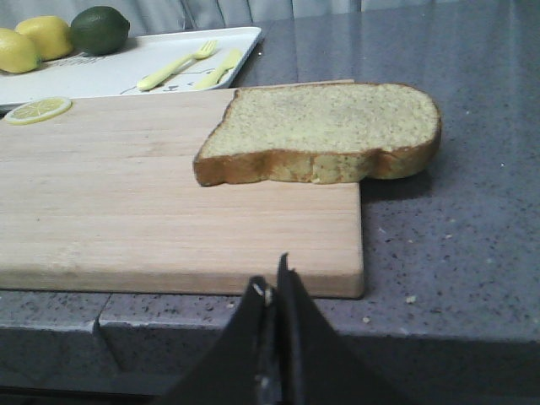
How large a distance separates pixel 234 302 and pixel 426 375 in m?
0.086

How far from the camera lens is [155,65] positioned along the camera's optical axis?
54.2 centimetres

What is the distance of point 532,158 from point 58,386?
30.1 cm

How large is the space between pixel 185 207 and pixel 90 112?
203 mm

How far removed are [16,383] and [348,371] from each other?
8.55 inches

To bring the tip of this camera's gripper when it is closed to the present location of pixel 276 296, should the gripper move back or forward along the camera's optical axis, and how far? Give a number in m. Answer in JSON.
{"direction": "back", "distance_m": 0.018}

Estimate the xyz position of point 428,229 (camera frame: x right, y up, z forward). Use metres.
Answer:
(0.084, -0.019, 0.217)

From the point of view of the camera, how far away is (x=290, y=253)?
0.190m

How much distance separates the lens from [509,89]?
35.3 cm

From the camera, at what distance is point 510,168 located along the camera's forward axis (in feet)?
0.838

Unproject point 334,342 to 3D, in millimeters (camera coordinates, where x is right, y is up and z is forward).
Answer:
(13, -28, 78)

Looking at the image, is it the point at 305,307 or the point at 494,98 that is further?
the point at 494,98

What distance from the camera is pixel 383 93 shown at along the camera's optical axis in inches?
11.40

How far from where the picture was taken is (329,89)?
31.0 centimetres

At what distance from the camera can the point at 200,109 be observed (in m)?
0.356

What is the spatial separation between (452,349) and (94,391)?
0.171 metres

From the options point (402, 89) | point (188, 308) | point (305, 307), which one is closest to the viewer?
point (305, 307)

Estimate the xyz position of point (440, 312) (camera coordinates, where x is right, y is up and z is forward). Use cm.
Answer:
(7.1, -4.9, 17.3)

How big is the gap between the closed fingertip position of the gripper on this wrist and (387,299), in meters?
0.083

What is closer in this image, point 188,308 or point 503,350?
point 503,350

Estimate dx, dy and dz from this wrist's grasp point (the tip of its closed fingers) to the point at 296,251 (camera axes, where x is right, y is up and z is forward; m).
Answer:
(0.011, 0.005, 0.074)

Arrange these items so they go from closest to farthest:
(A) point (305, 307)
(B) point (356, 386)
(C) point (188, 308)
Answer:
(B) point (356, 386)
(A) point (305, 307)
(C) point (188, 308)

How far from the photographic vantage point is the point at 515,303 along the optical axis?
0.566 feet

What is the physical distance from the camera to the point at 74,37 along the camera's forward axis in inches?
23.80

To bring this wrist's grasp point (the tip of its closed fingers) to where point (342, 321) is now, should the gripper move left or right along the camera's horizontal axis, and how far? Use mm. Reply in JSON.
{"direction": "right", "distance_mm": 29}

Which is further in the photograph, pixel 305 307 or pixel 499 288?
pixel 499 288

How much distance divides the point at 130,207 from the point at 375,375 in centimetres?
19.7
